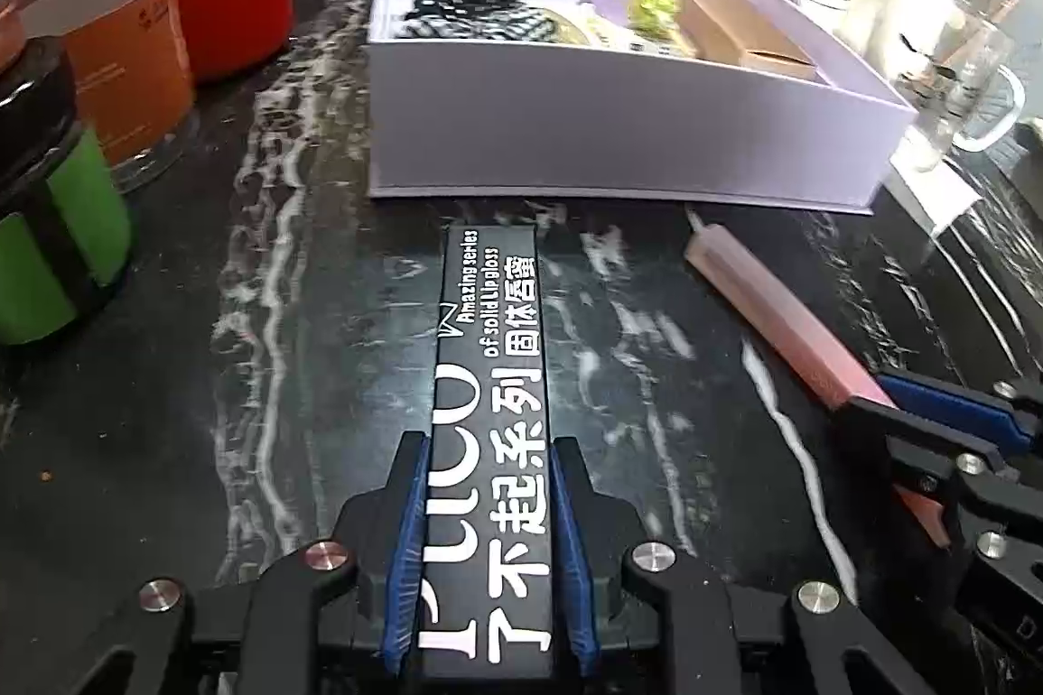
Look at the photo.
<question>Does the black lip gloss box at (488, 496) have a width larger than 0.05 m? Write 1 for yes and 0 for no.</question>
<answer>0</answer>
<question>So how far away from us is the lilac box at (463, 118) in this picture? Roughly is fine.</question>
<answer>0.17 m</answer>
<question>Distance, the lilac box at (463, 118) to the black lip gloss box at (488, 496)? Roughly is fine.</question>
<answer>0.12 m</answer>
